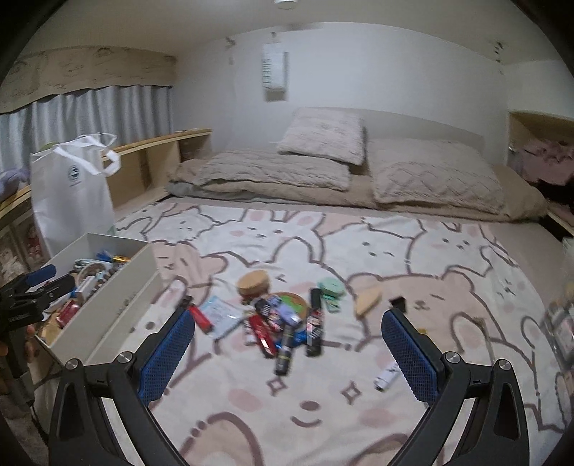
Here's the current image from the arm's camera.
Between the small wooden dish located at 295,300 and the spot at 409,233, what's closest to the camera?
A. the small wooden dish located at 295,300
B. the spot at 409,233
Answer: A
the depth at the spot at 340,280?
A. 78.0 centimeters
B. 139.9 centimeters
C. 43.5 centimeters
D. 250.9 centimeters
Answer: C
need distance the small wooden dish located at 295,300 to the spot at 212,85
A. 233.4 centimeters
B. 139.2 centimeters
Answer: B
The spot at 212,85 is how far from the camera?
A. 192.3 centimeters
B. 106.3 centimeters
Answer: B
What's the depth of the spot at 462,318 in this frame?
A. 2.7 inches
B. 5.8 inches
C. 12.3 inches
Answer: C
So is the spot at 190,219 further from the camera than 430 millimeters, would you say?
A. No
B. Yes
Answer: B
